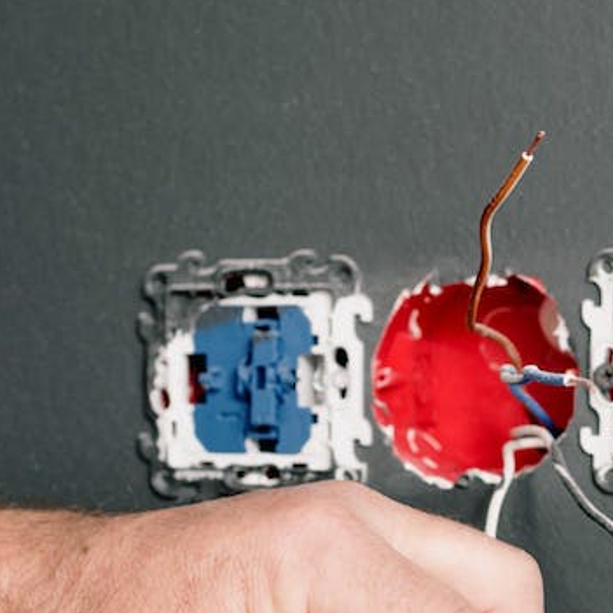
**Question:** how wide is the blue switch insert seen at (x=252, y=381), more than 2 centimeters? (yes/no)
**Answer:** Yes

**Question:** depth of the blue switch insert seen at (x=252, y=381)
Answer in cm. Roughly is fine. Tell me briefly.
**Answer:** Its depth is about 67 centimeters.

